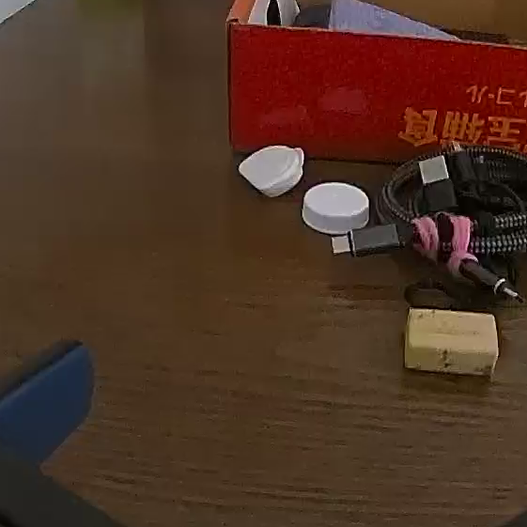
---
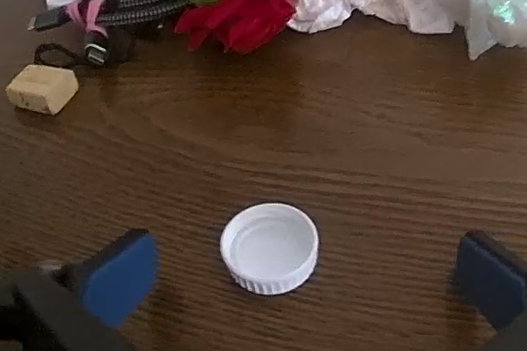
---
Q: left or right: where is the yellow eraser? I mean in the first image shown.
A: right
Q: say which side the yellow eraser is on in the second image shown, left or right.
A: left
